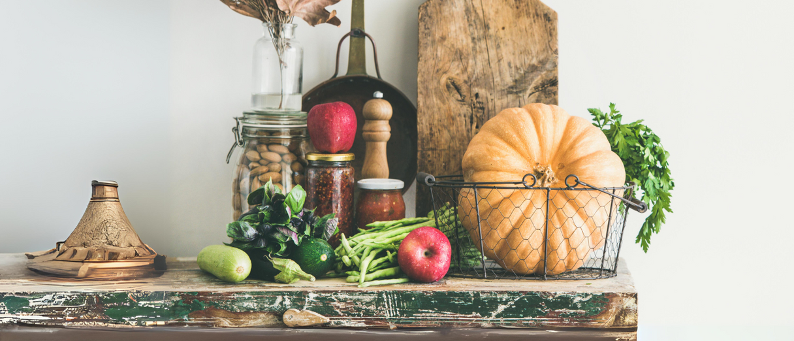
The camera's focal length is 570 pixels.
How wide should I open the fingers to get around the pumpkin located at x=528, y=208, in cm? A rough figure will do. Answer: Maybe 23 centimeters.
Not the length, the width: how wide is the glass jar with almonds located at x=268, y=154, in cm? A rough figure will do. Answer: Approximately 14 centimeters.
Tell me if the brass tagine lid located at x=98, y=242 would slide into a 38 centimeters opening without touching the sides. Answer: Yes.
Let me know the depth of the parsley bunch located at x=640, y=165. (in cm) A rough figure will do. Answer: 84 centimeters from the camera.
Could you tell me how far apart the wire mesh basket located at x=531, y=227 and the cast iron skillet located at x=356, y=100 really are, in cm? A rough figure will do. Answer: 41 centimeters or so.
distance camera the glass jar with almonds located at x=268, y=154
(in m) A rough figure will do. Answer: Depth: 0.87 meters.
